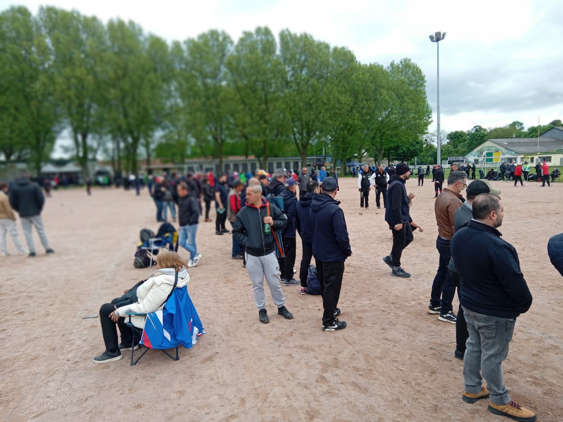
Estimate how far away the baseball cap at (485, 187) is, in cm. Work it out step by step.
Endpoints: (466, 191), (500, 190)
Actual size: about 30.8 cm
Size in the image = sqrt((500 - 466)^2 + (191 - 190)^2) = 34 px
Focal length: about 450 px
Depth = focal length * actual size / size in the image = 450 * 30.8 / 34 = 407.6 cm
